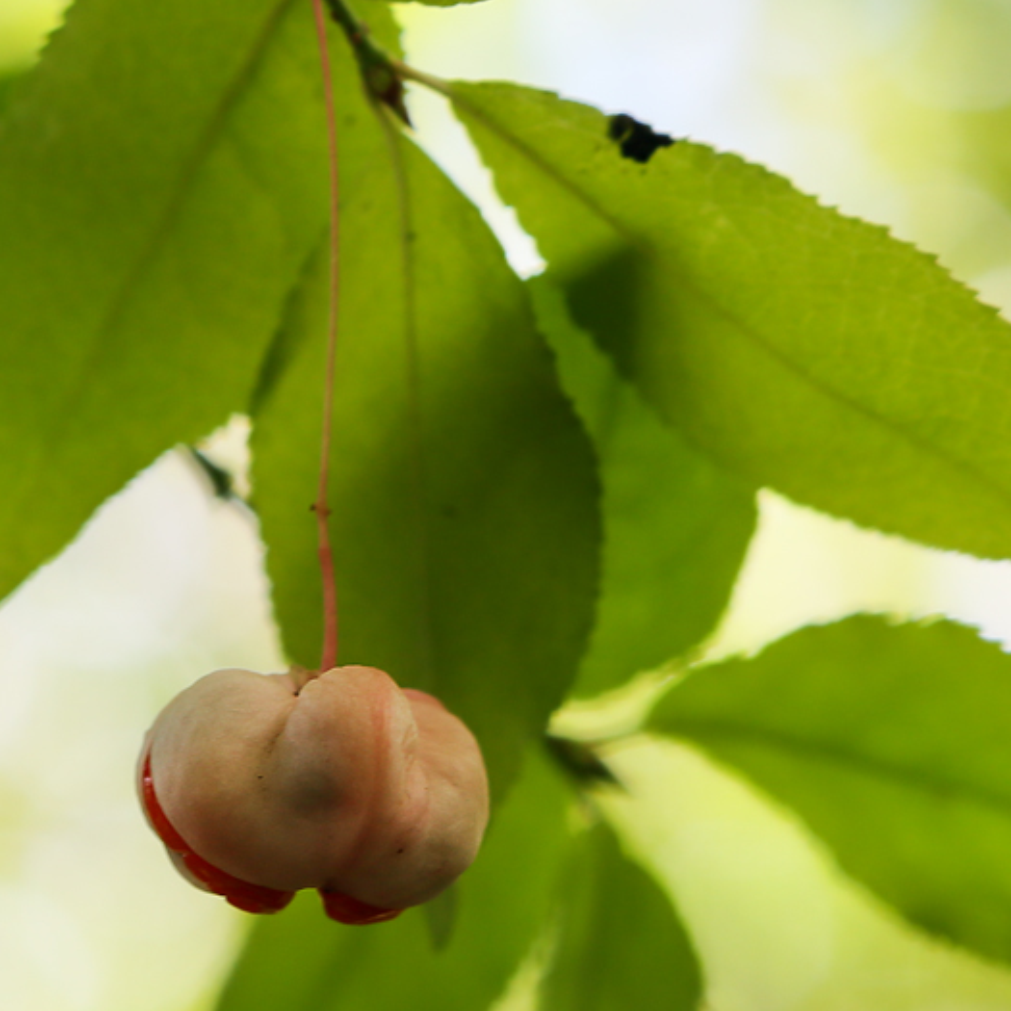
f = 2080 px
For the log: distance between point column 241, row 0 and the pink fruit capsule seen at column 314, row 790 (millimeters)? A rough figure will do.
32 mm.

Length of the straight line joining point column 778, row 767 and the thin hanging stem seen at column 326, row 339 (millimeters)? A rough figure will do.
34 mm.

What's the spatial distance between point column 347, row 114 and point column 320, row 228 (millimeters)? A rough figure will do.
5 mm.

